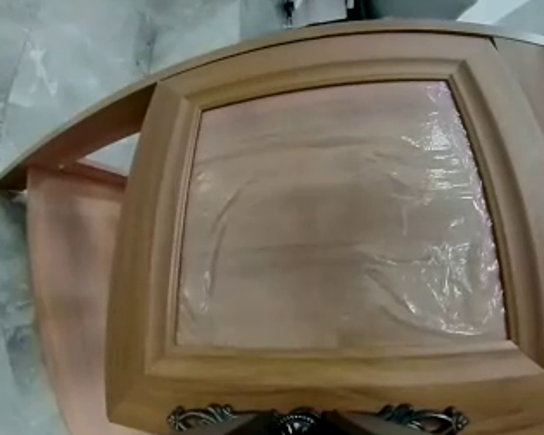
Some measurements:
How far back from the lens is the surface at column 68, row 244?
A: 0.365m
B: 0.715m
-> A
Work out how far the surface at column 261, row 330 is from the camera's viewpoint.
A: 0.566m
B: 0.122m
C: 0.057m
D: 0.263m
-> B
Length of the straight line joining the surface at column 68, row 244 and the surface at column 261, row 330?
A: 0.263m
B: 0.399m
-> B
What is the distance between the camera and the surface at column 349, row 132?
A: 0.155m
B: 0.057m
C: 0.094m
D: 0.256m
-> A
Would you say the surface at column 209, row 71 is behind the surface at column 239, row 363, depth-wise, from the camera's view?
A: Yes
B: No
-> A
Of the two, the surface at column 320, row 365 and the surface at column 64, row 268, which one is farther back?
A: the surface at column 320, row 365
B: the surface at column 64, row 268
-> B
